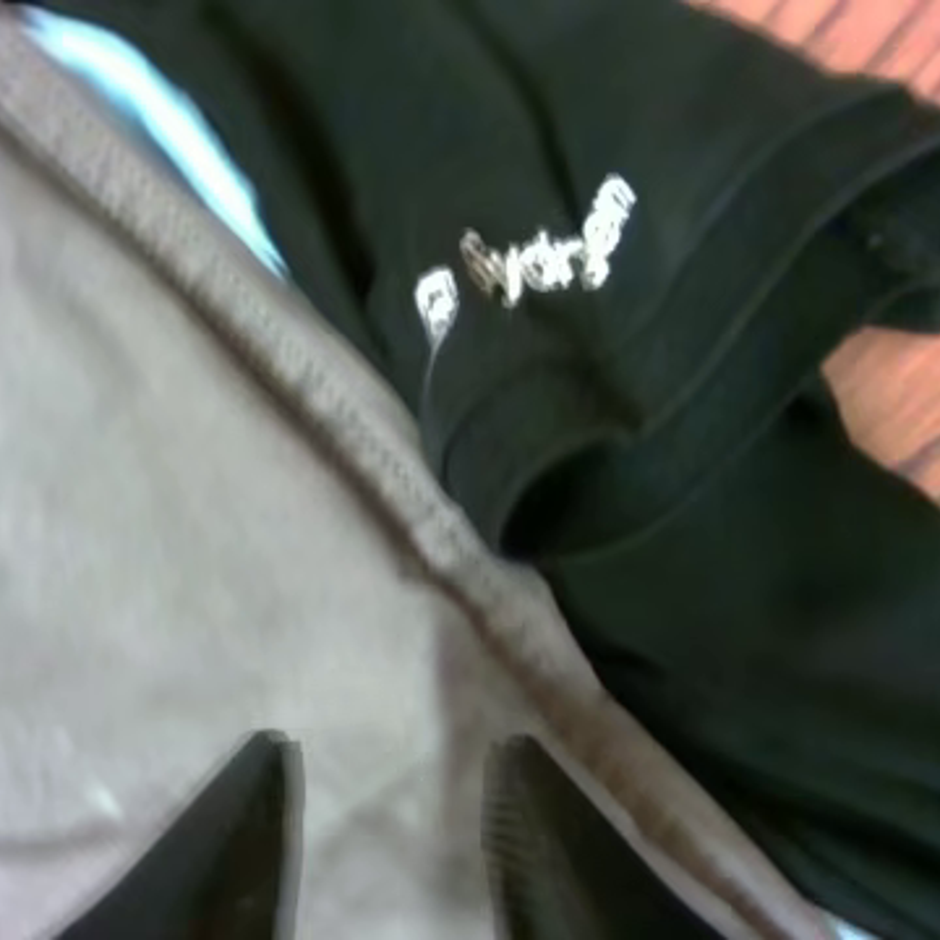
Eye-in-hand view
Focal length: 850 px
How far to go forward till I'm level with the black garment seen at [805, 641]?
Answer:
50 mm.
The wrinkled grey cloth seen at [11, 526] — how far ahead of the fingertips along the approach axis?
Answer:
72 mm.
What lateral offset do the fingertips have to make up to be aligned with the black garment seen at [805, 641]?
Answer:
Right by 73 mm.
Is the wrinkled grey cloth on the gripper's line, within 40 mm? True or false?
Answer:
False.
